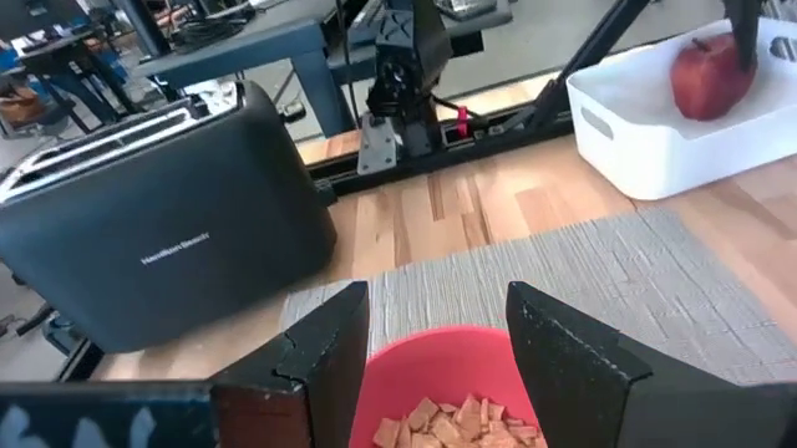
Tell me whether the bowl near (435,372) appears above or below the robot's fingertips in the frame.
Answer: below
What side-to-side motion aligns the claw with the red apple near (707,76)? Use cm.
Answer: right by 28.3
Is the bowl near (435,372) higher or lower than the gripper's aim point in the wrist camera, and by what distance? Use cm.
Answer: down by 11.1
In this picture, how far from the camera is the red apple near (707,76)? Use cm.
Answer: 38.5
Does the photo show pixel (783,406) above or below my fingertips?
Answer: below
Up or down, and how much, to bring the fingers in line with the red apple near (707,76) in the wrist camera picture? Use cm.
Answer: up by 6.1
